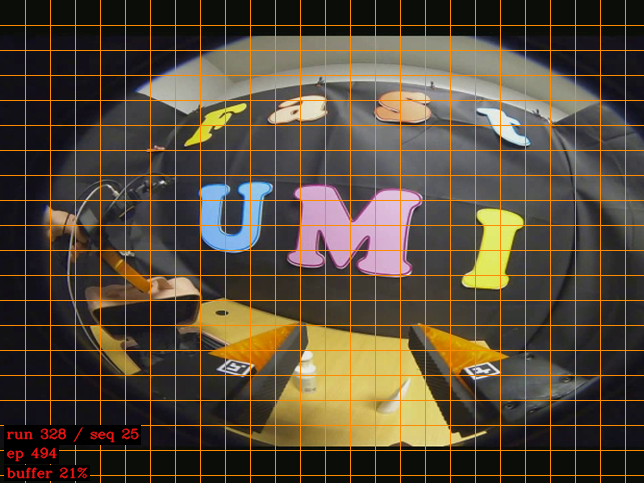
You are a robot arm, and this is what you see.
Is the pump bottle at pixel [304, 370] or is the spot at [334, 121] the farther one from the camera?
spot at [334, 121]
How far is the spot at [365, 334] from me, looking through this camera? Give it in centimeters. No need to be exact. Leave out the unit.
63
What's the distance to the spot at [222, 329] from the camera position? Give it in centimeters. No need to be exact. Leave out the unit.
63
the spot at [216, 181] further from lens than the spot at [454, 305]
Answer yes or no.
yes
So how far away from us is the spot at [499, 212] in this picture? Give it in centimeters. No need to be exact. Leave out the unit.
43
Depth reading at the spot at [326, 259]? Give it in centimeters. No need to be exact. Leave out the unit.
62
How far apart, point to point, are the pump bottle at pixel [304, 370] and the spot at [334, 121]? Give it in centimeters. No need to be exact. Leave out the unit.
82
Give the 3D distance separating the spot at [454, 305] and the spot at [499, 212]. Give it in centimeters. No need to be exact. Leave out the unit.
37
